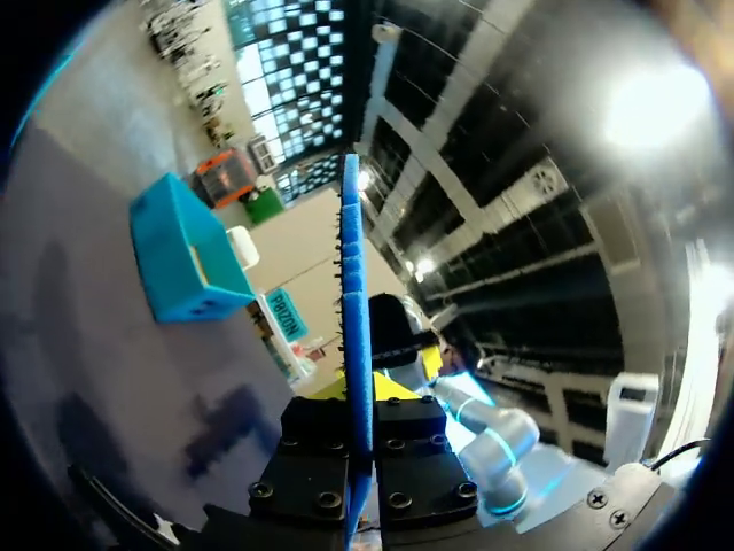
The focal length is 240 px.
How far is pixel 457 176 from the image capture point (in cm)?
509.9

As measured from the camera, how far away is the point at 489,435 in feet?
1.283

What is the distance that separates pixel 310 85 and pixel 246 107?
194.5cm

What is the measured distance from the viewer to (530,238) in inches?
169.48

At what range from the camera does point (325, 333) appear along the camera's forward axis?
2.307m

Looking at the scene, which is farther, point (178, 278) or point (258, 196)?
point (258, 196)

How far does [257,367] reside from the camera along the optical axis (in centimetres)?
75.2

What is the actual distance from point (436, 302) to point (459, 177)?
4064 millimetres

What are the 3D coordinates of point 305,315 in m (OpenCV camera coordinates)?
(-0.593, 0.339, 2.363)

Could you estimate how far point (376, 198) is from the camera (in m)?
7.770

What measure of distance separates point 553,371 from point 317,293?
6.074 metres

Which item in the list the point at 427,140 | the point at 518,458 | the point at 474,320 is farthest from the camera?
the point at 474,320

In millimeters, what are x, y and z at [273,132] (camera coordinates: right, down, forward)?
(-2752, -4471, 5936)

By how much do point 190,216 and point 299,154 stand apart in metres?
7.773

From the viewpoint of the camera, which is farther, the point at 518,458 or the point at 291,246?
the point at 291,246

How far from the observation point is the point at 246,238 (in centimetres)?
209.7

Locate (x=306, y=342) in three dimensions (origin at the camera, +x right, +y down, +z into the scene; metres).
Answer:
(-0.473, 0.500, 1.893)

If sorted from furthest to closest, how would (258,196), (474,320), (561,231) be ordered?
(474,320) > (258,196) > (561,231)

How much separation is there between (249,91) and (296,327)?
6656mm

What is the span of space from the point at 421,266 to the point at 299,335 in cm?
626.4

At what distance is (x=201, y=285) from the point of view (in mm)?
358

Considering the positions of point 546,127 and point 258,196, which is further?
point 258,196

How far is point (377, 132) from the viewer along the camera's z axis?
249.58 inches
